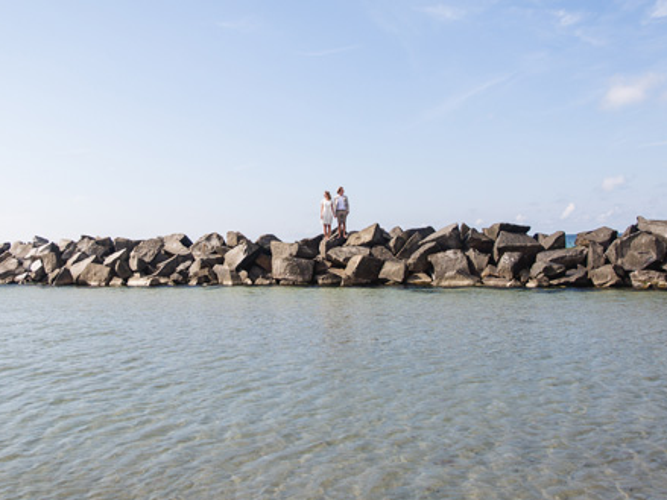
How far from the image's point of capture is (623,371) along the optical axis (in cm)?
866

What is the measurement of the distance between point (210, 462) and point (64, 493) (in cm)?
108

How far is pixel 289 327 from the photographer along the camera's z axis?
1310cm

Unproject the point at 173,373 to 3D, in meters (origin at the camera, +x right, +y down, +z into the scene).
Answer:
(-2.09, 1.61, 8.65)

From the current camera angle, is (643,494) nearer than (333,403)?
Yes

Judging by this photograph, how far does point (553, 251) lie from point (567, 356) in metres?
14.0

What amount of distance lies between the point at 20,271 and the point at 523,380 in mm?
29120

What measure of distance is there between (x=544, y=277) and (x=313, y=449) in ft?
59.1

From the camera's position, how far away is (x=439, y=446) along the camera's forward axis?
560 cm

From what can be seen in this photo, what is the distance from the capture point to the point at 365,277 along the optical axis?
23.8 m

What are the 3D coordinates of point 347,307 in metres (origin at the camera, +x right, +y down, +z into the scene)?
(0.34, 1.46, 16.74)

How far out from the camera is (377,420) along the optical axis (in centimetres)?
637

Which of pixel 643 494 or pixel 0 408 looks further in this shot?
pixel 0 408

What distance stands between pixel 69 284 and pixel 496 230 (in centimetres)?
1792

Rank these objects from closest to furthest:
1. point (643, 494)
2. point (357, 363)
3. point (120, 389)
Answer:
1. point (643, 494)
2. point (120, 389)
3. point (357, 363)

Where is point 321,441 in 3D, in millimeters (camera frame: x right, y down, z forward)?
(-106, 1653, 5733)

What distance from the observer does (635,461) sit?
523 cm

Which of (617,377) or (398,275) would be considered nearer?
(617,377)

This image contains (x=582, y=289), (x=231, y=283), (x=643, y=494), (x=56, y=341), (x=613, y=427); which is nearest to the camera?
(x=643, y=494)

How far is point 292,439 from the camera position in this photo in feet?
19.0

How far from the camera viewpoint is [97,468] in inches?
201

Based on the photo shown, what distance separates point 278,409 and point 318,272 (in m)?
18.3

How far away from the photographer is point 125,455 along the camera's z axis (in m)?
5.43
